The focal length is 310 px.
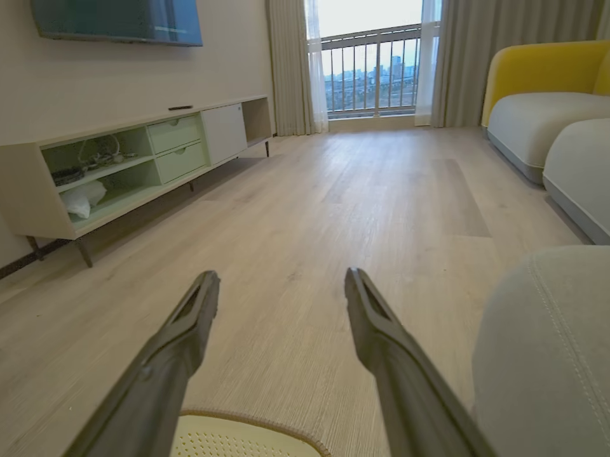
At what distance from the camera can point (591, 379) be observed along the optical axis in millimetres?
269

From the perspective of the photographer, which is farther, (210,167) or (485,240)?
(210,167)

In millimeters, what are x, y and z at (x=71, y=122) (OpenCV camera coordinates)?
(-1117, -508, 1405)

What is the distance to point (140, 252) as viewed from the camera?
131.6 centimetres

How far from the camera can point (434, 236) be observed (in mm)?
1250

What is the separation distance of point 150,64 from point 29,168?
1156 millimetres

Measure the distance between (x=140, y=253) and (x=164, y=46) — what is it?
1400 millimetres

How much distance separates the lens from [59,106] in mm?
1342

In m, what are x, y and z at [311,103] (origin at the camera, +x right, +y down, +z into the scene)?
(0.071, -1.432, 3.619)

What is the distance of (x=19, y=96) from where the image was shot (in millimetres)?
1184

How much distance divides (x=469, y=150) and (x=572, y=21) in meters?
1.781

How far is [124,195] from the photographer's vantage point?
146.0 cm

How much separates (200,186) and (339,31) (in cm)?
247.9

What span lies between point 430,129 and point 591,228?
97.24 inches

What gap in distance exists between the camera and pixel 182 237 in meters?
1.419

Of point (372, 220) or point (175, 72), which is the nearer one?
point (372, 220)

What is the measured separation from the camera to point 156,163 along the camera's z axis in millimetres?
1504

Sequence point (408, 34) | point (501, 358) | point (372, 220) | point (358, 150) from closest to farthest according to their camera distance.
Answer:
point (501, 358), point (372, 220), point (358, 150), point (408, 34)

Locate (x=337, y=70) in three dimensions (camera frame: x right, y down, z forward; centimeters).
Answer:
(35.7, -179.3, 359.8)

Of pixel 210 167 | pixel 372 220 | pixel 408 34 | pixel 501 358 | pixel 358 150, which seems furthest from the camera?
pixel 408 34

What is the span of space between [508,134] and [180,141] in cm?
190.9

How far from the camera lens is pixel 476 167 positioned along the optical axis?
2014 mm

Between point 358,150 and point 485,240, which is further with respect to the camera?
point 358,150
